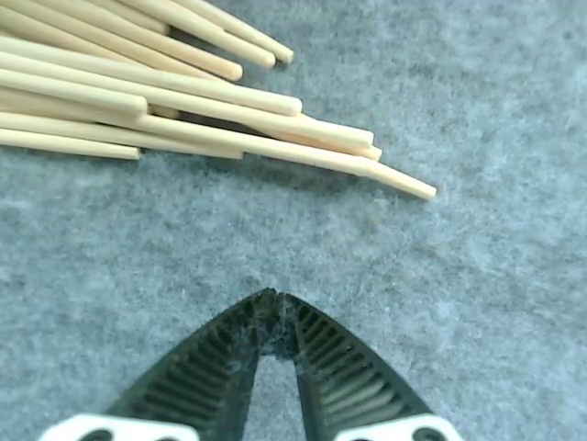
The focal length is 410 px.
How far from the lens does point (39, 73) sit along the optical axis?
0.144 meters

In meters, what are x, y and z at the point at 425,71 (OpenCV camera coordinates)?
(0.044, -0.054, 0.149)

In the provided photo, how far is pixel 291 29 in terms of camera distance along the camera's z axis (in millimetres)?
154

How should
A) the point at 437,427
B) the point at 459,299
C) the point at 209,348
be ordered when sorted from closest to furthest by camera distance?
the point at 437,427
the point at 209,348
the point at 459,299

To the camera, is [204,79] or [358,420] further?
[204,79]

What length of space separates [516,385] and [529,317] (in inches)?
0.86

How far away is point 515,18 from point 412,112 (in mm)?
53

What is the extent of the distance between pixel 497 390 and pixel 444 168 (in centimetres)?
7.4

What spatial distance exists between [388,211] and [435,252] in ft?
0.067

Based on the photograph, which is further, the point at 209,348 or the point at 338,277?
the point at 338,277

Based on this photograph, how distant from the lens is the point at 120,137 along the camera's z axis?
143 millimetres

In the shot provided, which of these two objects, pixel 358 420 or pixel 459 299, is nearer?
pixel 358 420

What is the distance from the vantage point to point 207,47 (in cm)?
15.3

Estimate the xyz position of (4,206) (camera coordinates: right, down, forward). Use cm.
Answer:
(-10.5, -0.5, 14.5)

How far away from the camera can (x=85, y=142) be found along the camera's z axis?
144 mm

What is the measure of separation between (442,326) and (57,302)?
128 mm

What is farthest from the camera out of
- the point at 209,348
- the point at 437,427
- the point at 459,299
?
the point at 459,299

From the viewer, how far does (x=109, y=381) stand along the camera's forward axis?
0.135 metres

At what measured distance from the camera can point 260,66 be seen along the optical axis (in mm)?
146

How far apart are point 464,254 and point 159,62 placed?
0.408ft

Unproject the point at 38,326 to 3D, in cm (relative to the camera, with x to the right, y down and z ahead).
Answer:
(-8.8, 3.5, 13.8)

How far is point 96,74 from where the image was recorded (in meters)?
0.143

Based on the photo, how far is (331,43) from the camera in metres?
0.152
